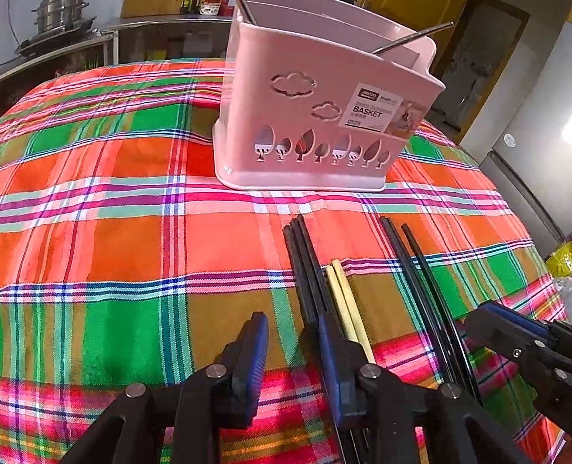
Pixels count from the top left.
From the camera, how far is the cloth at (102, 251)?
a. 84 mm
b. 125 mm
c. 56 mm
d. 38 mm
b
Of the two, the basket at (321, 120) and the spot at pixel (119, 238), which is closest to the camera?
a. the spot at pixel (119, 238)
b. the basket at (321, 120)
a
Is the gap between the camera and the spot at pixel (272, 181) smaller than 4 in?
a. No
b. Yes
a
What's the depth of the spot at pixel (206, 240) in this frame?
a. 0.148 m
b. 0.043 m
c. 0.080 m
a
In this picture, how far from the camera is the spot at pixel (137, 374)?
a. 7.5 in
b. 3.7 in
b
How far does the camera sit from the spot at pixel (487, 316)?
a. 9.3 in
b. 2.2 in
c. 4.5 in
c
